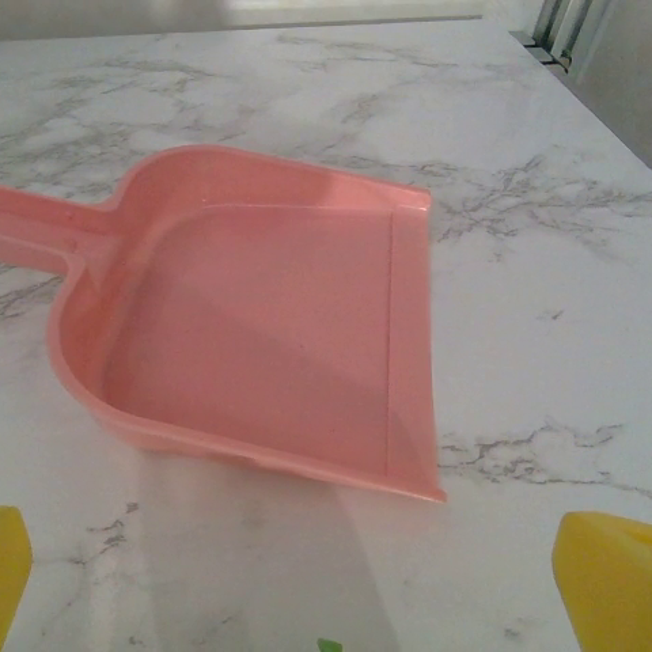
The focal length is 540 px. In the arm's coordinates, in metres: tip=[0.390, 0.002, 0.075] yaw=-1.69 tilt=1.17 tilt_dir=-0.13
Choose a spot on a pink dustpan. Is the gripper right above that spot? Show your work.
Pink dustpan: at (239, 319)
Spot straight below the gripper: (288, 627)
Offset right in the picture ≈ -0.020 m
Offset up in the picture ≈ 0.104 m
Picture right, in the arm's axes = (cos(yaw), sin(yaw)) = (cos(-1.69), sin(-1.69)) = (-0.119, -0.993)
Picture up, in the arm's axes = (-sin(yaw), cos(yaw)) = (0.993, -0.119)
Move = offset right * picture right + offset up * picture up = -0.020 * (-0.119, -0.993) + 0.104 * (0.993, -0.119) = (0.106, 0.007) m
Goal = tip + move = (0.390, 0.002) + (0.106, 0.007) = (0.496, 0.009) m
Length of the move = sqrt(0.106^2 + 0.007^2) = 0.106 m
Lined up (within 0.02 m)? 0.106 >= 0.02, so no
